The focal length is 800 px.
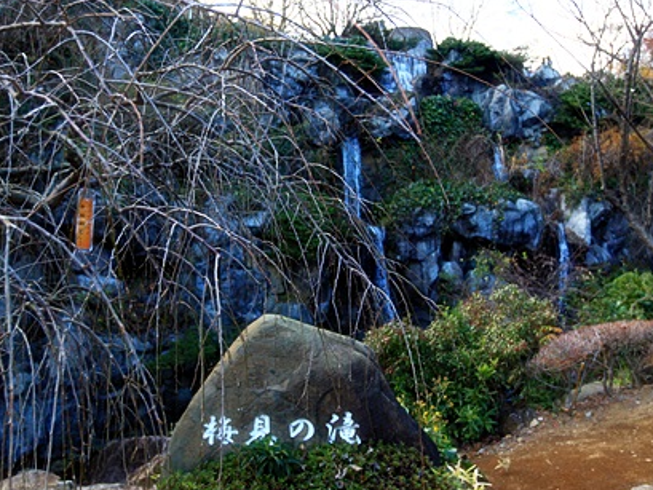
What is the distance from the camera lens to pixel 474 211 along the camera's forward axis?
11.7 m

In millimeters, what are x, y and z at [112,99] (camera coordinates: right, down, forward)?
(-524, -355, 1912)

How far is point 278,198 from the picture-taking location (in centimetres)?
208

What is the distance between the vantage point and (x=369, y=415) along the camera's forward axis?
4411 mm

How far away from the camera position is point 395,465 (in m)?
4.13

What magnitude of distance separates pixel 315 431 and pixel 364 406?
33cm

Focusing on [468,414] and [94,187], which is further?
[468,414]

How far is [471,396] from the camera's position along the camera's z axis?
7.18 meters

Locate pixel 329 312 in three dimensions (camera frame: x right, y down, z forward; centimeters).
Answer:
(3, 79, 957)

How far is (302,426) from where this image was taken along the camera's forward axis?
421cm

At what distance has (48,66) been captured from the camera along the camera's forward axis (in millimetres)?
3277

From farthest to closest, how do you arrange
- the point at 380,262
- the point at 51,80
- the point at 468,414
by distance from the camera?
the point at 468,414, the point at 51,80, the point at 380,262

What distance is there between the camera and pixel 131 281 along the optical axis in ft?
13.0

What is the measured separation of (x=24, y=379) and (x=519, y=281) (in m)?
6.50

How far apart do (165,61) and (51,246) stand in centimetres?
78

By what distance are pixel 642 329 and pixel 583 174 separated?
18.0ft

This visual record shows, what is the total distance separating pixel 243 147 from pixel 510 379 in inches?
223

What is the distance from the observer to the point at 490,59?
45.3 ft

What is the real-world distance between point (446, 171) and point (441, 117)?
117cm

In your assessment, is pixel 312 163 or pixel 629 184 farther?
pixel 629 184

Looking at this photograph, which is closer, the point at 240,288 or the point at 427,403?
the point at 427,403

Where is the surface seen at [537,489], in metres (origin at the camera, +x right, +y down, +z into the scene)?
(1.38, 1.60, 5.41)

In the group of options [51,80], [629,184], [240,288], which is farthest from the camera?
[629,184]
